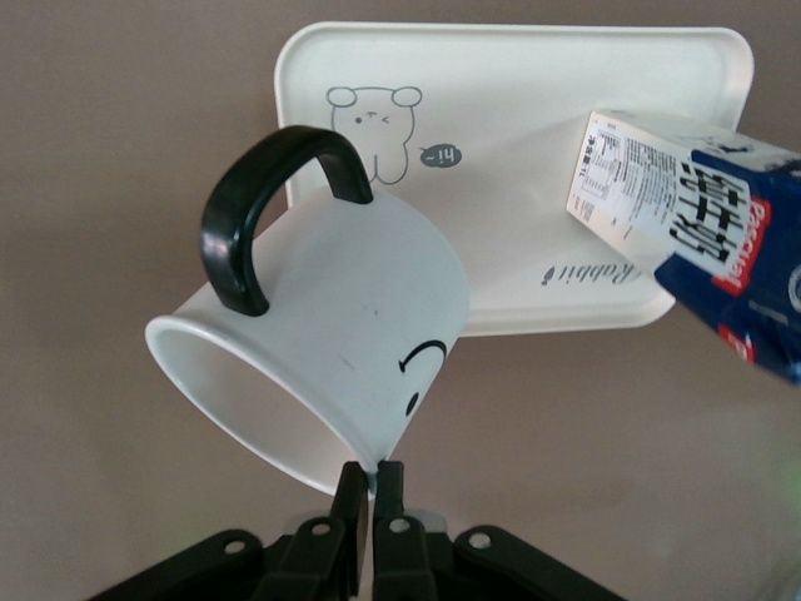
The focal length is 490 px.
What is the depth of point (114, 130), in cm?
29.8
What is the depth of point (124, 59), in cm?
28.1
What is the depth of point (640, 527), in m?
0.569
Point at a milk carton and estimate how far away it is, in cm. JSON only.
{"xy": [696, 200], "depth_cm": 24.1}
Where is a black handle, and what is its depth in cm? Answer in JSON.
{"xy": [252, 182], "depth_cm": 11.6}
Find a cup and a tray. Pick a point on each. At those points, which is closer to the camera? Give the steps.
Cup: at (316, 374), depth ~ 13.3 cm
Tray: at (463, 118), depth ~ 31.6 cm
Compare the depths: 13.3 < 31.6
Closer to the camera: cup
